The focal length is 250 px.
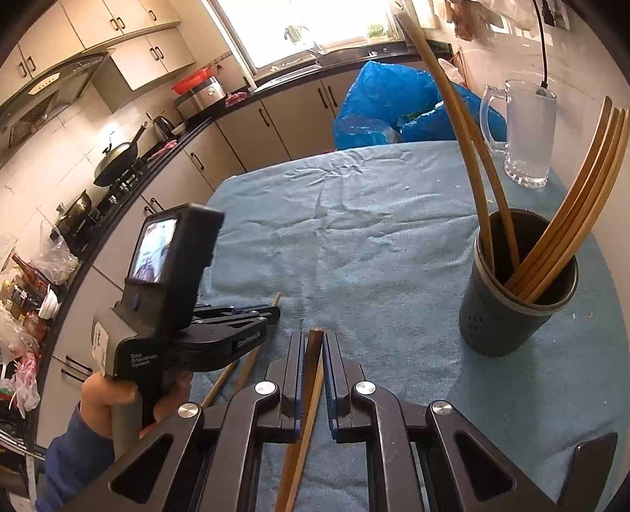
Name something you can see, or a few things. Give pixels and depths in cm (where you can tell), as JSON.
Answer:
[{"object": "blue plastic bag", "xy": [395, 103], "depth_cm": 57.0}, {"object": "cluttered counter", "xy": [34, 318]}, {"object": "dark grey holder cup", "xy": [512, 310], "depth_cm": 10.8}, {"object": "frosted glass mug", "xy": [524, 131]}]

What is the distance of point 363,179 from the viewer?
0.377m

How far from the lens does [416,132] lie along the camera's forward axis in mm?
434

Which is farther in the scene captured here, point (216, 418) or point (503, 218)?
point (503, 218)

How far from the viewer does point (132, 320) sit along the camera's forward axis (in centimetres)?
11.6

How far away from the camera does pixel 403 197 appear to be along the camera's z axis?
1.058 ft

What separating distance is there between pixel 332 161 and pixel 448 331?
36.0cm

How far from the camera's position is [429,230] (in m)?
0.273

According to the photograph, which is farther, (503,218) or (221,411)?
(503,218)

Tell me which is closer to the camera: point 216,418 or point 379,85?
point 216,418

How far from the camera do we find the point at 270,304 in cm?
28.2

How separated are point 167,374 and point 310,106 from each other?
1.425 meters

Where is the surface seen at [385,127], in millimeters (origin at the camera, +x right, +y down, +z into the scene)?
(197, -359, 607)

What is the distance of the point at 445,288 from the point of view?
0.223 meters

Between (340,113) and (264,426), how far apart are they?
670mm

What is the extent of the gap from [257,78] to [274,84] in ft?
2.029

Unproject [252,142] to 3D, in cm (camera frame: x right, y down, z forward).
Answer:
(-40.2, -74.2, 146.6)

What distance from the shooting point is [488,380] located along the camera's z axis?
0.152 metres
